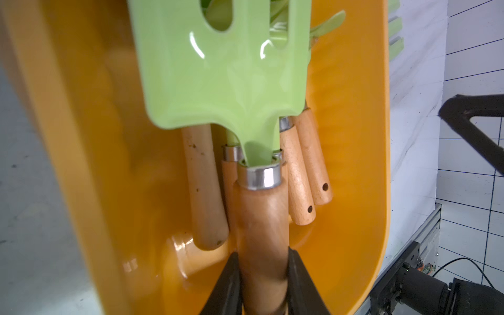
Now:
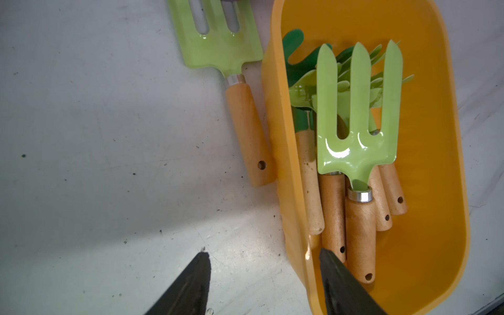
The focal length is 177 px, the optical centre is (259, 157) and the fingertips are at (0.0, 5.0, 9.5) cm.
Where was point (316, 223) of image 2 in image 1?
[212, 234]
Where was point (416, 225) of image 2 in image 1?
[341, 216]
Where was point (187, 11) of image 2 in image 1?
out of view
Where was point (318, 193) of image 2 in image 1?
[217, 192]
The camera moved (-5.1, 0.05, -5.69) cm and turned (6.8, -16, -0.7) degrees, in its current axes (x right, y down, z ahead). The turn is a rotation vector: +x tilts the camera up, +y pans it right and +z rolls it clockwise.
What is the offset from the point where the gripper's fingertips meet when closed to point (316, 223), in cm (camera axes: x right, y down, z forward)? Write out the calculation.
Match in image 1: (212, 234)
Lens distortion: small
With the camera's turn undone = (212, 234) rotated by (-6.8, 16, 0.7) degrees = (260, 257)
Parallax in x = 260 - 316 = -56 px
Pixels from centre = 260 - 259 = 1 px
Depth = (focal length * move right - pixels from centre * move ahead) / parallax = (177 * (-5.1) - 1 * (-5.69)) / (-56) = (-902.7 - (-5.69)) / (-56) = -897.01 / (-56) = 16.0 cm
Right of the camera ~ 5.1 cm
Down from the camera ~ 5.6 cm
Offset = (right, down, depth) - fingertips = (5.1, 5.6, 16.0) - (0.0, 5.0, 9.5) = (5.1, 0.6, 6.5) cm
Between the fingers? no
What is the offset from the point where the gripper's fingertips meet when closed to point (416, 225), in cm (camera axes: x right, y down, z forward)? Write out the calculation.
Match in image 1: (341, 216)
Lens distortion: small
With the camera's turn undone = (341, 216) rotated by (-6.8, 16, 0.7) degrees = (418, 257)
Parallax in y = 257 - 225 = 32 px
Pixels from centre = 257 - 157 = 100 px
Depth = (focal length * move down - pixels from centre * move ahead) / parallax = (177 * 0.05 - 100 * (-5.69)) / 32 = (8.85 - (-569)) / 32 = 577.85 / 32 = 18.1 cm
Right of the camera ~ 16.1 cm
Down from the camera ~ 6.5 cm
Offset = (right, down, depth) - fingertips = (16.1, 6.5, 18.1) - (0.0, 5.0, 9.5) = (16.1, 1.5, 8.6) cm
Between the fingers? no
